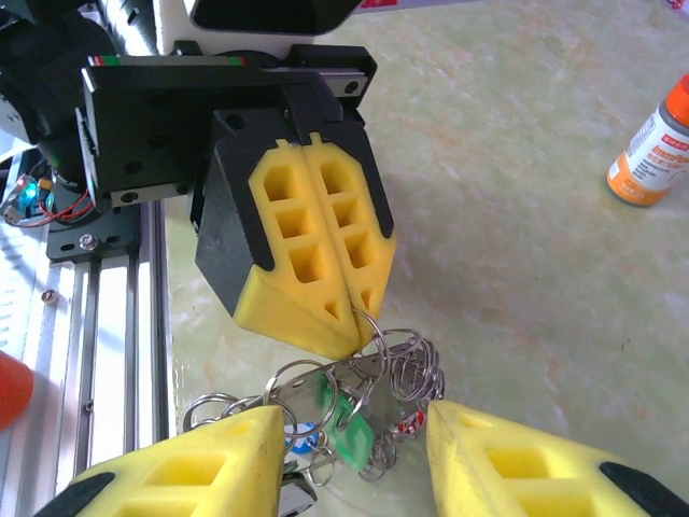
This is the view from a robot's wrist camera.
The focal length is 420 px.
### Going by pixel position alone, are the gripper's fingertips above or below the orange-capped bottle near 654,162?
below

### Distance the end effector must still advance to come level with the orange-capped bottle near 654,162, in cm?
28.4

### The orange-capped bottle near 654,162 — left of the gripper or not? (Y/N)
N

